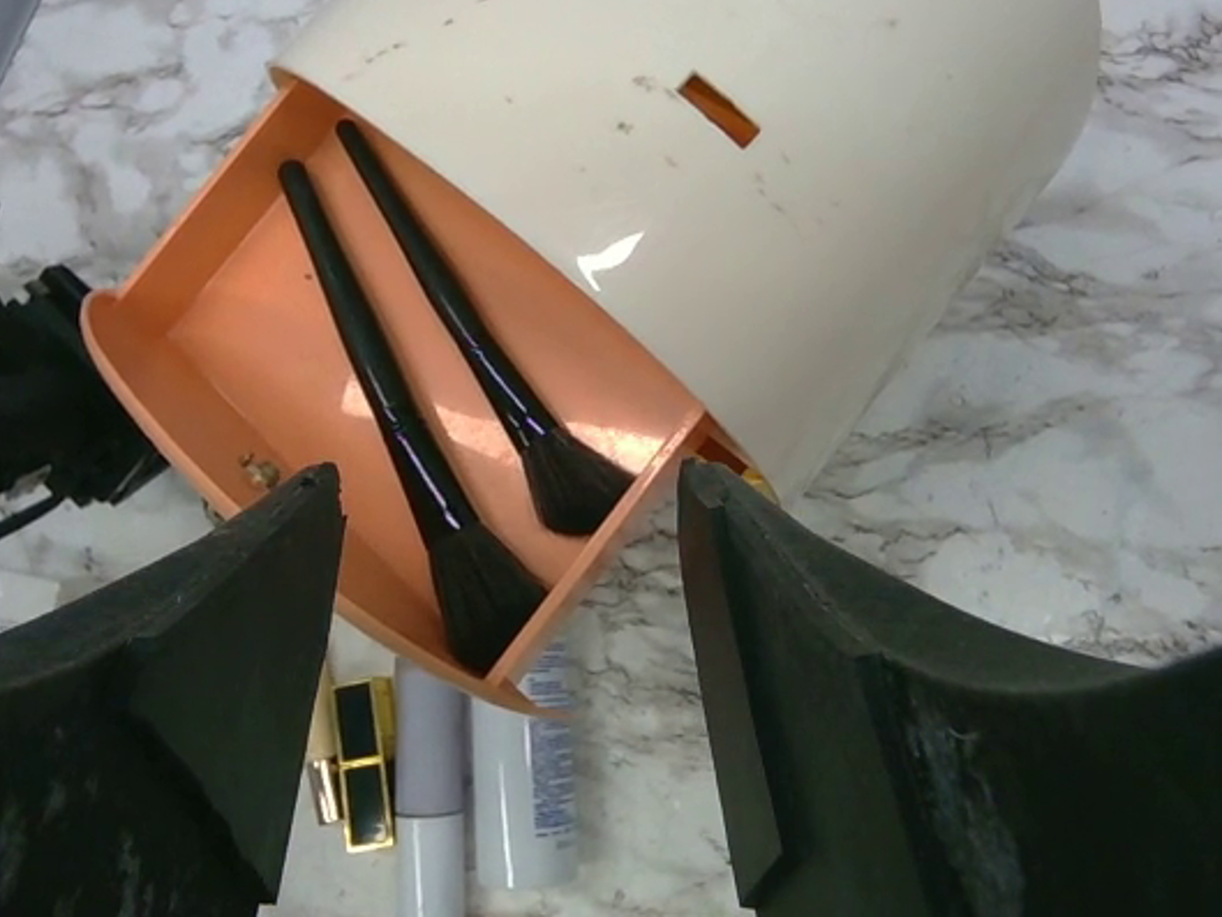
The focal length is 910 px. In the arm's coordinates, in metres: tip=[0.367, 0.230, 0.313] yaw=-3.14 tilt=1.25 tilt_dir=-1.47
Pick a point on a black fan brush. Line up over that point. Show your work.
Black fan brush: pixel (486, 592)
Going straight down, the gripper lands at: (722, 633)
Gap right in the image ~ -0.044 m
Gap up in the image ~ -0.003 m
Image right, in the arm's axes = (cos(yaw), sin(yaw)) = (cos(-3.14), sin(-3.14)) = (-1.000, -0.002)
Image up, in the arm's axes = (-sin(yaw), cos(yaw)) = (0.002, -1.000)
Move = gap right * image right + gap up * image up = -0.044 * (-1.000, -0.002) + (-0.003) * (0.002, -1.000) = (0.044, 0.003) m
New position = tip + move = (0.367, 0.230) + (0.044, 0.003) = (0.411, 0.233) m
Distance to move = sqrt(0.044**2 + 0.003**2) = 0.044 m
Lined up already (within 0.02 m)? 0.044 >= 0.02, so no
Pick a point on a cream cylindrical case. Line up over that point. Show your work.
Cream cylindrical case: pixel (758, 61)
Going straight down, the gripper lands at: (722, 633)
Gap right in the image ~ 0.046 m
Gap up in the image ~ 0.116 m
Image right, in the arm's axes = (cos(yaw), sin(yaw)) = (cos(-3.14), sin(-3.14)) = (-1.000, -0.002)
Image up, in the arm's axes = (-sin(yaw), cos(yaw)) = (0.002, -1.000)
Move = gap right * image right + gap up * image up = 0.046 * (-1.000, -0.002) + 0.116 * (0.002, -1.000) = (-0.046, -0.116) m
New position = tip + move = (0.367, 0.230) + (-0.046, -0.116) = (0.321, 0.114) m
Distance to move = sqrt((-0.046)**2 + (-0.116)**2) = 0.125 m
Lined up already (within 0.02 m)? 0.125 >= 0.02, so no
